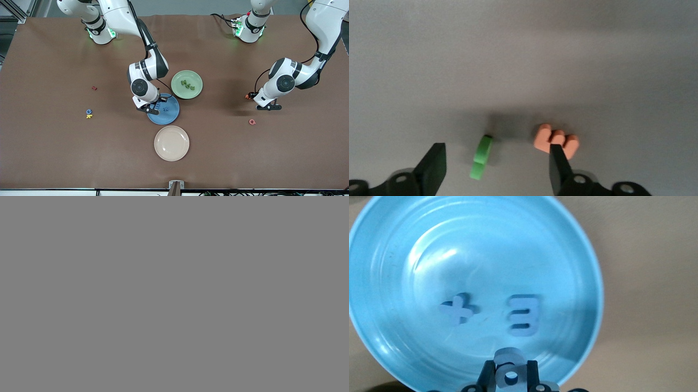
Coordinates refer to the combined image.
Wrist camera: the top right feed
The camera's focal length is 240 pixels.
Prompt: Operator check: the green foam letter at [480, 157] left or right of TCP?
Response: From what I can see, left.

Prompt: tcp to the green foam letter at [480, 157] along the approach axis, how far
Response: 0.8 inches more.

